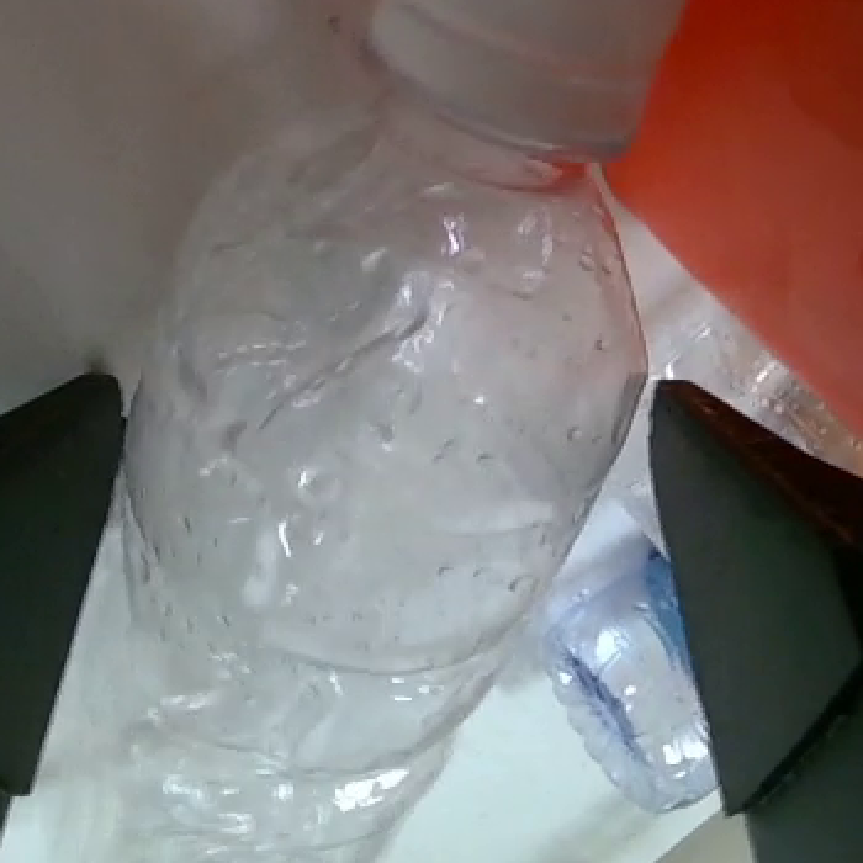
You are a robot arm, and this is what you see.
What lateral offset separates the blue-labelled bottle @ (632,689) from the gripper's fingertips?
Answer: 70 millimeters to the right
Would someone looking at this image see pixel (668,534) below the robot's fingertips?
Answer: yes
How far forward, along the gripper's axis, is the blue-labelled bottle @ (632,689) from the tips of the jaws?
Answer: 9 millimeters
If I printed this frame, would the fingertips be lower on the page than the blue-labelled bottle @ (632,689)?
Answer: no
